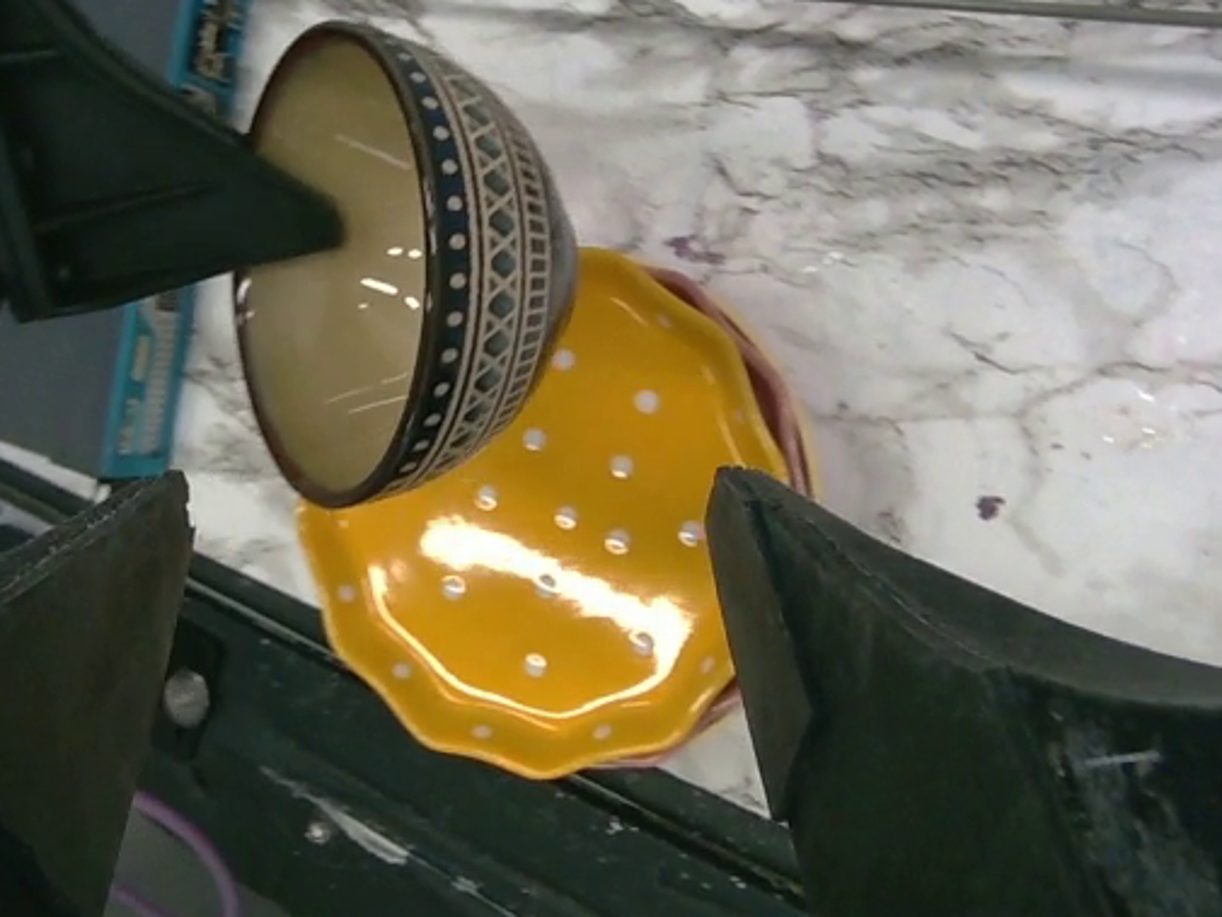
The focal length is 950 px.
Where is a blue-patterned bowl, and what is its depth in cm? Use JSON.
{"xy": [395, 347], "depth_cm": 25.8}
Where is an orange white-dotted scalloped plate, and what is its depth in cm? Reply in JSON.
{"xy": [523, 606], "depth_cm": 36.3}
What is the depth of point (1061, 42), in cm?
33.1
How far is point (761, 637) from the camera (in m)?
0.131
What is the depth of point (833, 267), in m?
0.364
